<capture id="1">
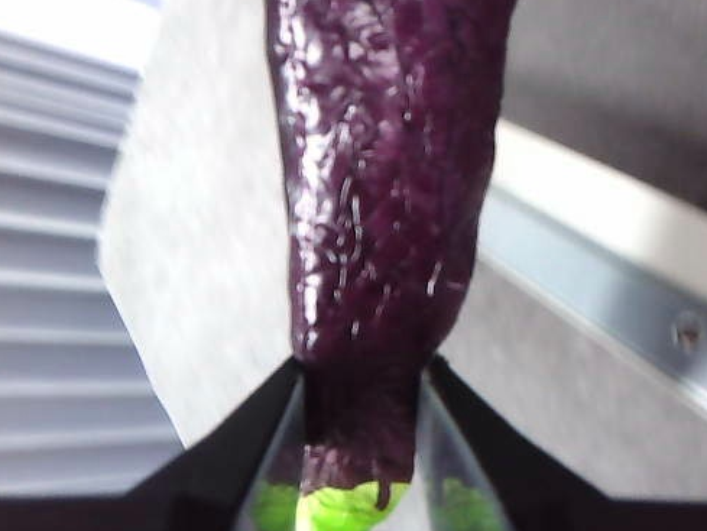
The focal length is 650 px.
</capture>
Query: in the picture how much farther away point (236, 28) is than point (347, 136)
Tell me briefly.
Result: The extra depth of point (236, 28) over point (347, 136) is 37.5 centimeters.
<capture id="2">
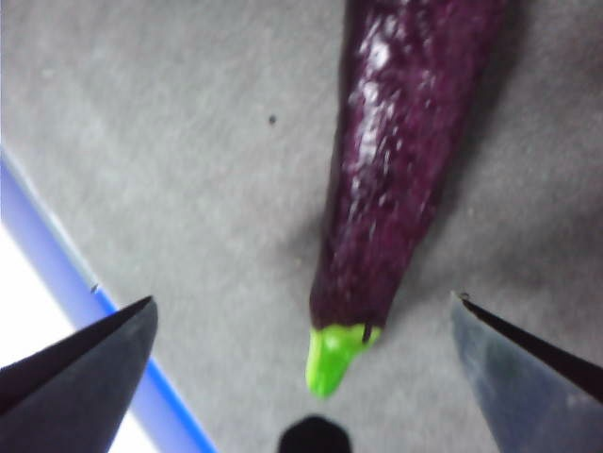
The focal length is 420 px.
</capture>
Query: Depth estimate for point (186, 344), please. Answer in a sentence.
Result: From where the picture was taken, point (186, 344) is about 19.4 centimeters away.
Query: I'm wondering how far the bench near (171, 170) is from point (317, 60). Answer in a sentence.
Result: The distance of point (317, 60) from the bench near (171, 170) is about 7.5 centimeters.
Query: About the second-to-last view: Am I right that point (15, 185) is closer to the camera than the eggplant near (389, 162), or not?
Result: no
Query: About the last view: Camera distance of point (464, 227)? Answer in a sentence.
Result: The distance between the camera and point (464, 227) comes out to 15.4 centimeters.
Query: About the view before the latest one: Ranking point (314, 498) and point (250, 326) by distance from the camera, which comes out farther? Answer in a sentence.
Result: Comparing how far point (314, 498) and point (250, 326) are from the camera, the farther is point (250, 326).
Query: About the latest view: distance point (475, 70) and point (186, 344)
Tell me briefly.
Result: The 3D distance between point (475, 70) and point (186, 344) comes to 16.0 centimeters.
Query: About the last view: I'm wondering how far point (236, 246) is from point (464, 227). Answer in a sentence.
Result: The actual distance between point (464, 227) and point (236, 246) is close to 9.0 centimeters.
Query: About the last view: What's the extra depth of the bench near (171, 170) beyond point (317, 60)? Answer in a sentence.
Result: The depth of the bench near (171, 170) exceeds that of point (317, 60) by 2.4 centimeters.
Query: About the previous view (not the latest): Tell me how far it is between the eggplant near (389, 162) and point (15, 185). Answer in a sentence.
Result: The estimated distance from point (15, 185) to the eggplant near (389, 162) is 136.1 centimeters.
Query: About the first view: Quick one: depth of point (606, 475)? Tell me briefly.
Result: From the lens, point (606, 475) is about 22.7 centimeters away.
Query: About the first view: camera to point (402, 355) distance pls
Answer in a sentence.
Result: Seen from the camera, point (402, 355) lies at a depth of 11.6 centimeters.
